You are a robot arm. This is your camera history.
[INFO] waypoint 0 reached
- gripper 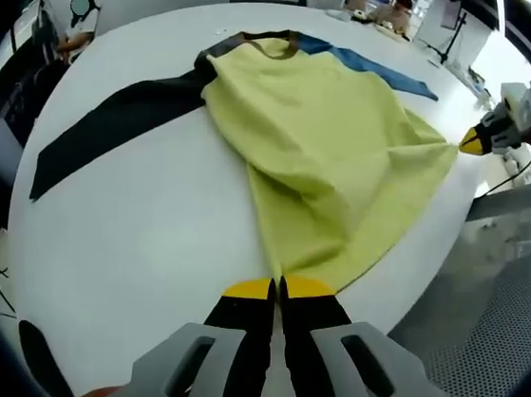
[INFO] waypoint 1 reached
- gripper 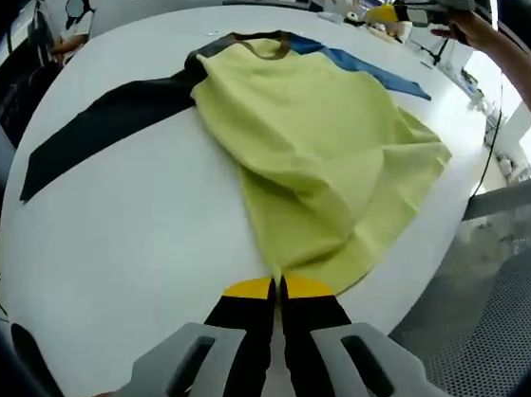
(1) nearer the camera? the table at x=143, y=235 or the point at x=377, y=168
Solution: the table at x=143, y=235
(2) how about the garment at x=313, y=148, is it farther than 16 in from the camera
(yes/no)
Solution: no
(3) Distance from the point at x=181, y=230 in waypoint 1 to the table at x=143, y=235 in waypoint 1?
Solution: ~1.2 in
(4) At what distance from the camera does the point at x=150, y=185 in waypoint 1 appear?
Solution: ~5.7 in
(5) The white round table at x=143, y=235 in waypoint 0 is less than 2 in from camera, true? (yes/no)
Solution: no
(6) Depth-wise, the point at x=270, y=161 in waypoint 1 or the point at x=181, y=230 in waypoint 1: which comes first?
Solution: the point at x=181, y=230 in waypoint 1
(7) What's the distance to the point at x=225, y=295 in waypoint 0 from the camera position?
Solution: ~3.4 in
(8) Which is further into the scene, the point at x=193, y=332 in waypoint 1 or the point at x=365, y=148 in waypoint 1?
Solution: the point at x=365, y=148 in waypoint 1
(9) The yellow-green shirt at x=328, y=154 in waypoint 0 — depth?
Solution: ~7.0 in
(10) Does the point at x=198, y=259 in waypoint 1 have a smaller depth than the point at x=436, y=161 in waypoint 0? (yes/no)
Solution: yes
